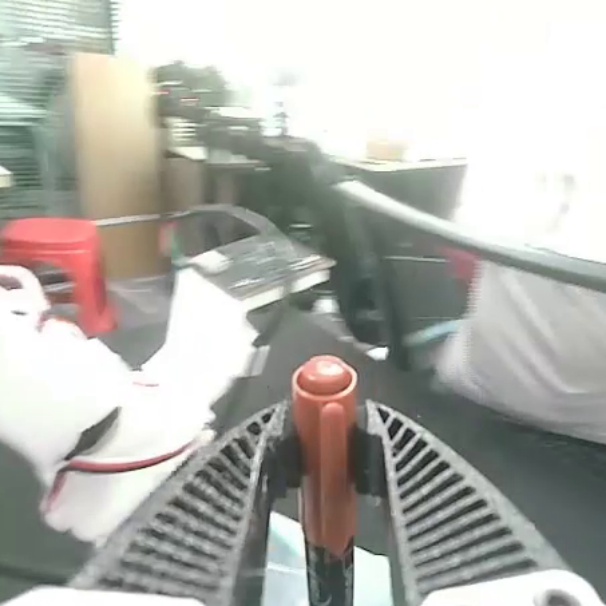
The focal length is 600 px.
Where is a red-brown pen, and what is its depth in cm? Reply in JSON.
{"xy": [325, 380], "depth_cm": 11.9}
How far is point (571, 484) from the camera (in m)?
0.501
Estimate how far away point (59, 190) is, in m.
2.380
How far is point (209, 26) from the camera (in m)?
2.426
